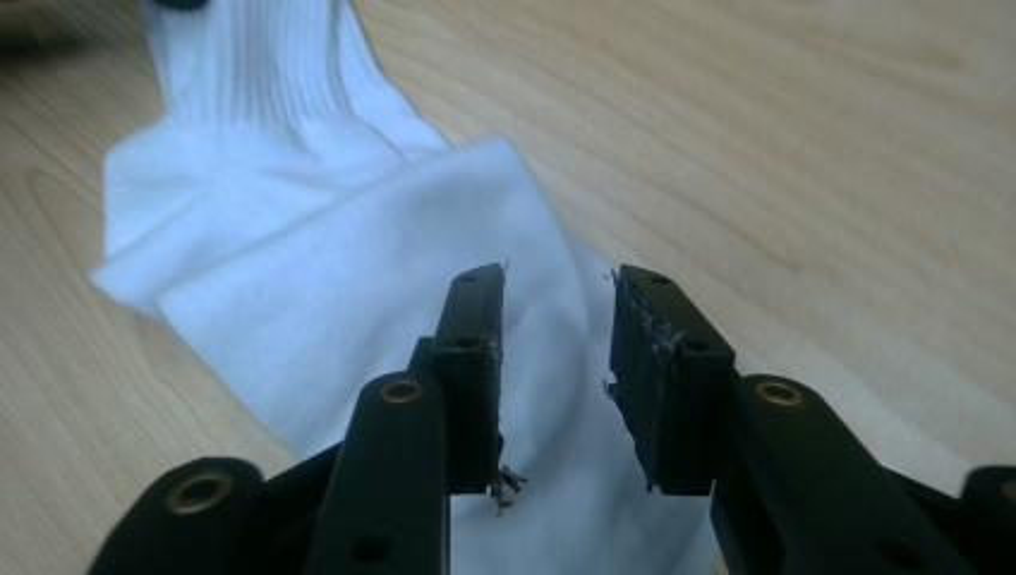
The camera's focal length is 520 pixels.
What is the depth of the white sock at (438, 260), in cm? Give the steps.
Actual size: about 9.1 cm
Edge pixels: (285, 440), (523, 161)
Size in pixels = sqrt((523 - 285)^2 + (440 - 161)^2) = 367 px
Depth = focal length * actual size / size in pixels = 520 * 9.1 / 367 = 12.9 cm
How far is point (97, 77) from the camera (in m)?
0.185
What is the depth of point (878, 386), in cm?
13.6
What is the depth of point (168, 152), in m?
0.160
